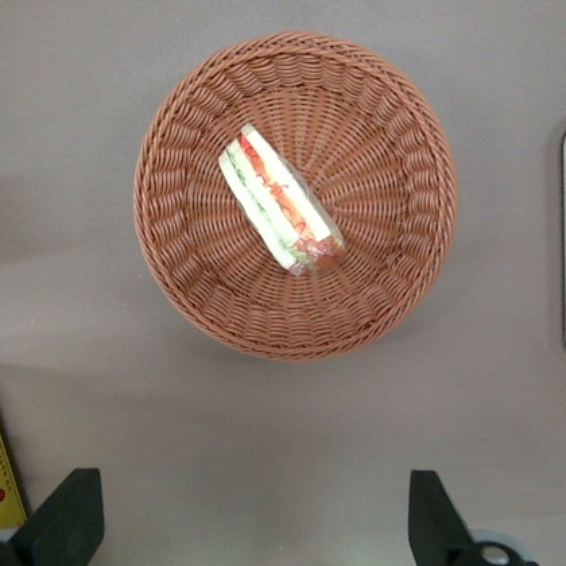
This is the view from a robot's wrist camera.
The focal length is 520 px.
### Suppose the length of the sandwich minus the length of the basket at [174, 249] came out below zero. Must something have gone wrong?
no

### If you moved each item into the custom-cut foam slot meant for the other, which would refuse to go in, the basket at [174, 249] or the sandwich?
the basket

